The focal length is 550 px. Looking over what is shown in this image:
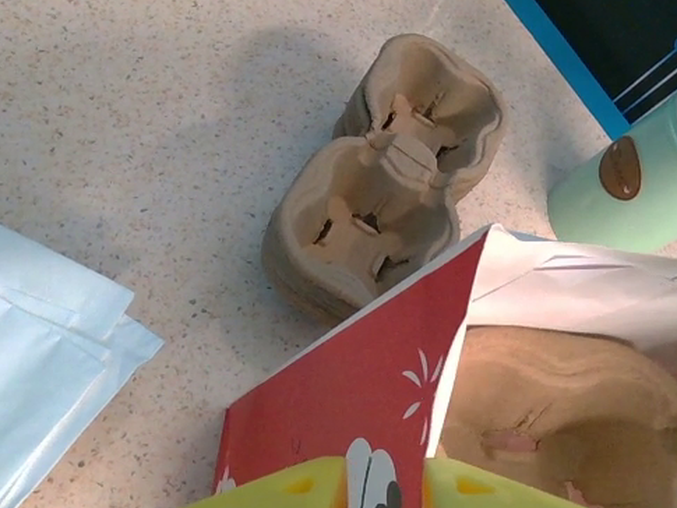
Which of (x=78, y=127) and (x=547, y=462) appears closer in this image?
(x=547, y=462)

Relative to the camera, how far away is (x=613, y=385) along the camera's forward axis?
17.1 centimetres

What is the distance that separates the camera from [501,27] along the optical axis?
0.615m

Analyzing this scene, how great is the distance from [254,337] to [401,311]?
0.229m

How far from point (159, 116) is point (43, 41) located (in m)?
0.089

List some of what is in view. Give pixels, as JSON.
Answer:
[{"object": "bag", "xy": [335, 412]}]

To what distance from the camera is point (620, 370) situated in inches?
6.71

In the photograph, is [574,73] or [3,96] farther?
[574,73]

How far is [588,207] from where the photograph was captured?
1.538 ft

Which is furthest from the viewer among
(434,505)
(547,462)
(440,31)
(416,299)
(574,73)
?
(574,73)

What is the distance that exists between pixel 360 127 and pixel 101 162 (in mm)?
171

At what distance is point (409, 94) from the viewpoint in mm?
412

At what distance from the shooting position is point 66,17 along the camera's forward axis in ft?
1.336

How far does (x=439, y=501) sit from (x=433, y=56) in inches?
14.49

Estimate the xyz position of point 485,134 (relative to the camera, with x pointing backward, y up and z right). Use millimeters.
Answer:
(-376, 83, 102)

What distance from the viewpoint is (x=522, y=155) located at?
0.534m

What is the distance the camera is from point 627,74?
2.079 feet

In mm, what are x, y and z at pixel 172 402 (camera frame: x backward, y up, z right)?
(-320, -87, -97)
